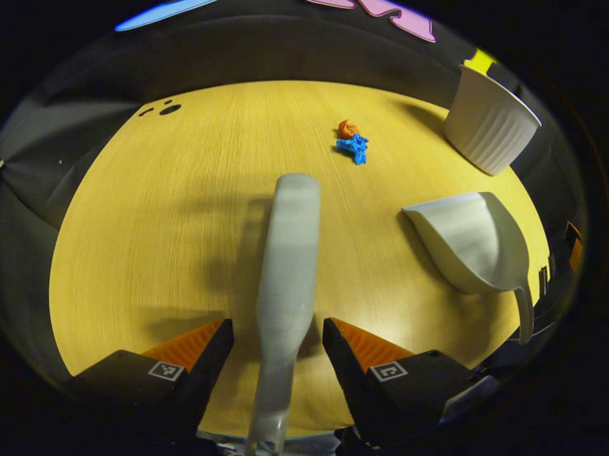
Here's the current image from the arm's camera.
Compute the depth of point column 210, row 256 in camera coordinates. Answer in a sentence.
Measured from the camera, point column 210, row 256 is 6.7 inches away.
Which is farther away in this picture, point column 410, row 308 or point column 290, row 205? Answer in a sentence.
Of point column 410, row 308 and point column 290, row 205, the one with the larger depth is point column 410, row 308.
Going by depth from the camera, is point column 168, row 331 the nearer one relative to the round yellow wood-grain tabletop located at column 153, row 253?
Yes
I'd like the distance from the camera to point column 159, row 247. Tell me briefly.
The depth of point column 159, row 247 is 6.5 inches.
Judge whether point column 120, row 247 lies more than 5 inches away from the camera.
Yes
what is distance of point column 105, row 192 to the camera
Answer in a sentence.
The photo places point column 105, row 192 at a depth of 7.3 inches.
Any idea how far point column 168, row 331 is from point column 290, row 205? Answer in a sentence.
distance from point column 168, row 331 to point column 290, row 205 is roughly 6.5 inches
